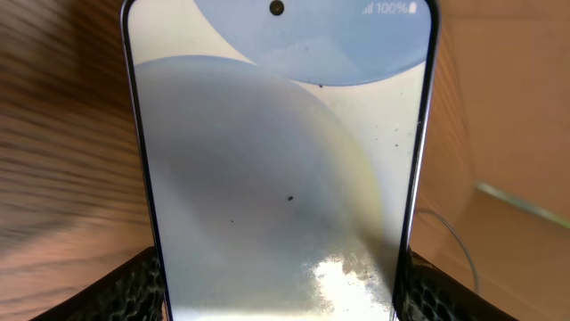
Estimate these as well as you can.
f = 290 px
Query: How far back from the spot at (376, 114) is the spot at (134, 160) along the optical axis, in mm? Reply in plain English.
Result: Looks like 59 millimeters.
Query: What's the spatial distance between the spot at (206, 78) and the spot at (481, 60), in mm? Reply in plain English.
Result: Around 335 millimeters, point to point.
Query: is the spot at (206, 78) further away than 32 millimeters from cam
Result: yes
